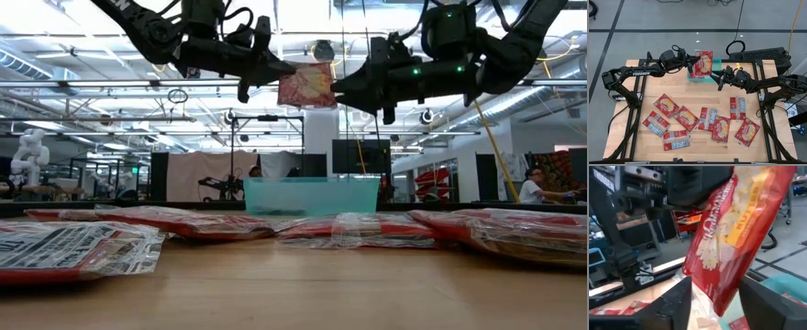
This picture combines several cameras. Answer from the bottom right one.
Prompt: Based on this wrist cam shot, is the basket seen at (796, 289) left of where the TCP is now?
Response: no

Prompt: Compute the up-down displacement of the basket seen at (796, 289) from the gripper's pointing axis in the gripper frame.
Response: 12.4 centimeters down

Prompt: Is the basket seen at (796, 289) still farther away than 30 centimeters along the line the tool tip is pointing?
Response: no

